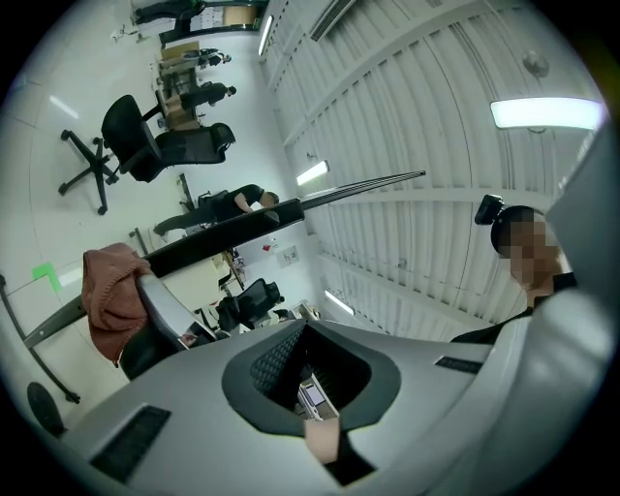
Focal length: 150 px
Q1. Determine the distance from the surface at (251,275) to the surface at (397,235). Answer in feet.
A1. 11.4 ft

Q2. Can you estimate how far the surface at (203,157) is from the surface at (349,152), in feet?
A2. 7.0 ft

Q3. What depth would a depth sensor at the camera report for the surface at (349,152), in feet?
A3. 6.9 ft

Q4. Is the surface at (353,320) more distant from the camera than 29 ft? Answer yes or no.
A4. no

